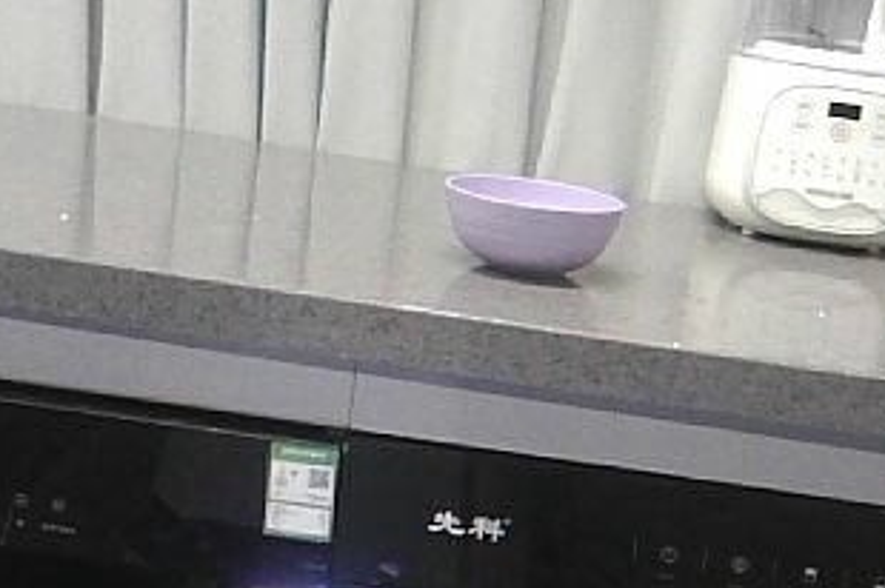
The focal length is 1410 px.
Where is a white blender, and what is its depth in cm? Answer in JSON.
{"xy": [823, 138], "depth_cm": 129.2}
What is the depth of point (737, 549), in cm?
93.8
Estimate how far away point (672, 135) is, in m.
1.487
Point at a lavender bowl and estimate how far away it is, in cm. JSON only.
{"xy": [518, 224], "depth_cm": 98.6}
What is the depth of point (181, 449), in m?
0.923
